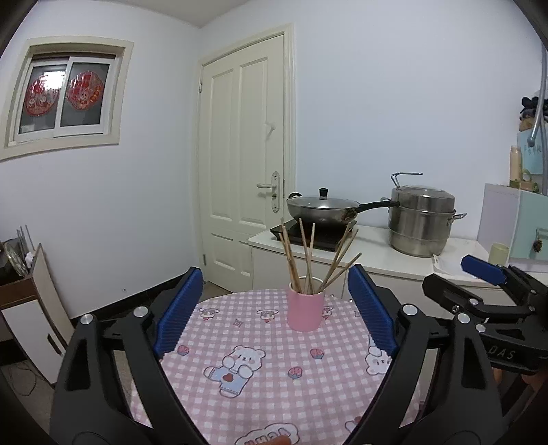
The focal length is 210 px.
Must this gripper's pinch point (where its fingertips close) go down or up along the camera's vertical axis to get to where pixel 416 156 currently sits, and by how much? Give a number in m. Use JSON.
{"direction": "up", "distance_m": 0.303}

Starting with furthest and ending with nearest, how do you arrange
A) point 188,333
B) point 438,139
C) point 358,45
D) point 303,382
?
point 358,45, point 438,139, point 188,333, point 303,382

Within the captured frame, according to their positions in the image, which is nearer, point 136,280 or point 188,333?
point 188,333

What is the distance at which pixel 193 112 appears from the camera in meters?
1.612

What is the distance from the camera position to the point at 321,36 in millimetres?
949

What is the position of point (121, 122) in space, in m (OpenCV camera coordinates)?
(-1.113, -0.644, 1.132)

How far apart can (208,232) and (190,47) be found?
5.814ft

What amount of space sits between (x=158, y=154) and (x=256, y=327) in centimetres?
152.6

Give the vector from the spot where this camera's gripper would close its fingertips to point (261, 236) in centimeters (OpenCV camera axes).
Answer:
(-5.8, 7.0, 75.9)

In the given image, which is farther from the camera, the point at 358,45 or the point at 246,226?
the point at 246,226

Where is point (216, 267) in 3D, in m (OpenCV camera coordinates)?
(-0.520, 0.496, 1.783)

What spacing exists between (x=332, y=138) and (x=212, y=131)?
97.2 cm

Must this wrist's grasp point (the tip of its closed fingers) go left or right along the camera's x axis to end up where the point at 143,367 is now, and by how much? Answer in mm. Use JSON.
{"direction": "left", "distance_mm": 42}

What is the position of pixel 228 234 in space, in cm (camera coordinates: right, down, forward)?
(-36.8, 18.1, 162.7)

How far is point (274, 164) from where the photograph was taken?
129.1cm

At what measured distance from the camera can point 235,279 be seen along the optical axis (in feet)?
5.505

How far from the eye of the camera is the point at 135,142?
126.5cm

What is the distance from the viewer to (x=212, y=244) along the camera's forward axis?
1.757 m

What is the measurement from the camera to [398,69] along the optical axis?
2.571 feet

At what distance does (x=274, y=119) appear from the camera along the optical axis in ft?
4.048

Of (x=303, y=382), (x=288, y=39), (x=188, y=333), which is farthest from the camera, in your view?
(x=288, y=39)

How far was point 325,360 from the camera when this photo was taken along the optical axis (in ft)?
1.084

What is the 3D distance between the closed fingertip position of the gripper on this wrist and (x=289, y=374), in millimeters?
314

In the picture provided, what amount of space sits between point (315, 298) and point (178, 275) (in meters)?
1.695

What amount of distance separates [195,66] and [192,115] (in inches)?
20.16

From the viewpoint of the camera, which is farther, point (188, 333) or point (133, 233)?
point (133, 233)

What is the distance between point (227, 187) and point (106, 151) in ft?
3.179
